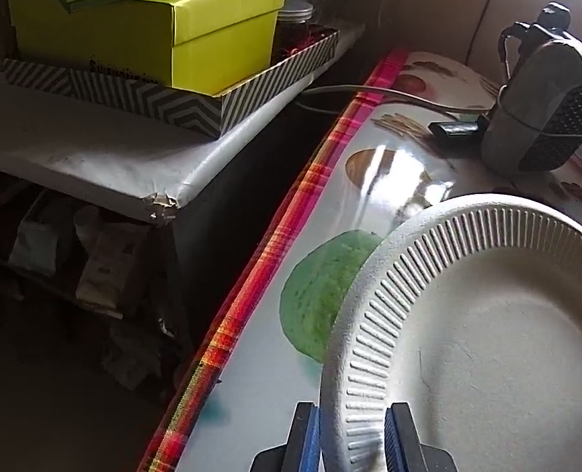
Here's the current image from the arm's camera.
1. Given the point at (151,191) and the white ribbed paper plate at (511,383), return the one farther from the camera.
the point at (151,191)
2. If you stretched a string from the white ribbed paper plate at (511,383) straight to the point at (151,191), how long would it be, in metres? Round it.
approximately 0.23 metres
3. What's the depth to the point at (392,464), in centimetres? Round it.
approximately 9 centimetres
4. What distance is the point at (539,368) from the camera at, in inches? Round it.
approximately 5 inches
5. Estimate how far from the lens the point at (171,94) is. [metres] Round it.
approximately 0.30 metres
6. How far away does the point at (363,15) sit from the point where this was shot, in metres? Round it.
approximately 0.56 metres
